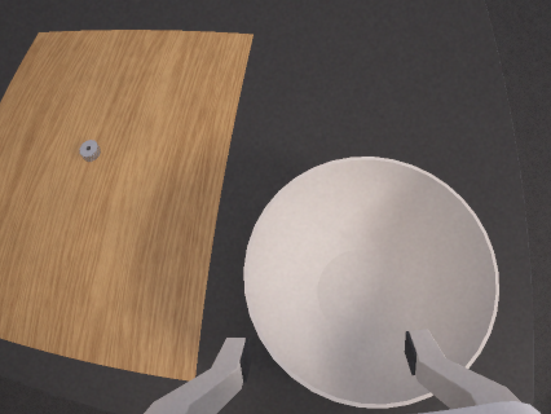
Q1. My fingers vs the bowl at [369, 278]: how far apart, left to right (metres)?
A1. 0.042 m to the right

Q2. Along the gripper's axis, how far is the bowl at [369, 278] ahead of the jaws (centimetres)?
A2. ~19.4 cm

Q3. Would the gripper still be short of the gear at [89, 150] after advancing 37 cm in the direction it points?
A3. No

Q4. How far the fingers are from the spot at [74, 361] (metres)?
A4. ~0.277 m

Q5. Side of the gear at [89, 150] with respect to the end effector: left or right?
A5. Left

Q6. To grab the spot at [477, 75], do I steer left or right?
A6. Right

